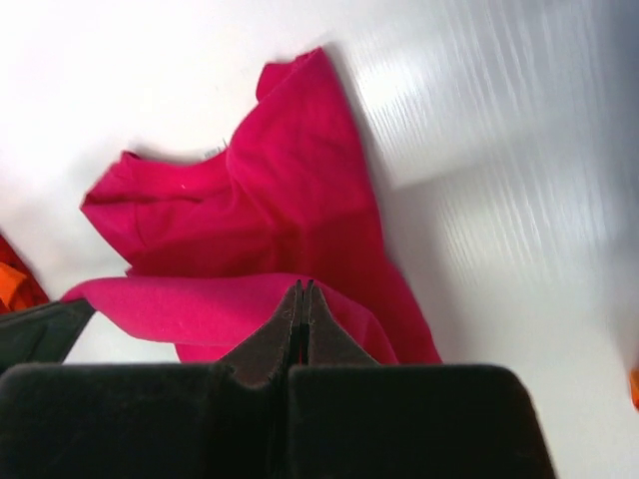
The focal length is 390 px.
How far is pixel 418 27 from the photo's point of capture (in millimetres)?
182

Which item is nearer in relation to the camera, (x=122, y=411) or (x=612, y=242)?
(x=122, y=411)

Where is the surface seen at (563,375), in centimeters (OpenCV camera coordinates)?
(14.1, 7.8, 22.6)

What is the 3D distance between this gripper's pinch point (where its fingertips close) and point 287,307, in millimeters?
33

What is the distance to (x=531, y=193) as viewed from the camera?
0.627 feet

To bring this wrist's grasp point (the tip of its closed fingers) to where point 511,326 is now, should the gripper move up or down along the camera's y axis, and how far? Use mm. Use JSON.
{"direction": "down", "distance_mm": 30}

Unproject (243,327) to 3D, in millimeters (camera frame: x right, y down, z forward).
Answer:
(-46, 50, 228)

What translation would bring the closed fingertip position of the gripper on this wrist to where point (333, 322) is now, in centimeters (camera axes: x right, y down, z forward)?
(0.9, 0.2, -4.5)

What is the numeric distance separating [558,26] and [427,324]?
0.566 feet

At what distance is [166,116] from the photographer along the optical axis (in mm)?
274

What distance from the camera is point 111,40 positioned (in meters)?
0.266

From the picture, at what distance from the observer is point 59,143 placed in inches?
13.54

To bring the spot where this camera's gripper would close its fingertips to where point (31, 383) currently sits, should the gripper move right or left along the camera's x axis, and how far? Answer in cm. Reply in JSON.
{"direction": "left", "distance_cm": 1.9}

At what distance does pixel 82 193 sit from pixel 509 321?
14.59 inches

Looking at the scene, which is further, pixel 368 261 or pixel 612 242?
pixel 368 261

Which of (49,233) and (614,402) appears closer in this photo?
(614,402)

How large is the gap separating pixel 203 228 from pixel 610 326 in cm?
26.2

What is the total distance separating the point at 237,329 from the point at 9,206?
0.380 metres

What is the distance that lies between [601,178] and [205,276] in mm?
258

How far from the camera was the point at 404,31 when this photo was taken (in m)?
0.185

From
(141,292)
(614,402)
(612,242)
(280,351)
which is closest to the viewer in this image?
(280,351)

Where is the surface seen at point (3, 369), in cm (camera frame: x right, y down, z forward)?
(-23.2, 9.3, 28.1)

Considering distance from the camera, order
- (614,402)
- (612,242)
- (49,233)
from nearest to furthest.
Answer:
(612,242)
(614,402)
(49,233)

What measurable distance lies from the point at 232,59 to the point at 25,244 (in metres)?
0.396

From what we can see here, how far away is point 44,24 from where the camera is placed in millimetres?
288

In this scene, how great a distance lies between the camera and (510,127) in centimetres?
18.3

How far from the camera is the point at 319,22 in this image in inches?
7.89
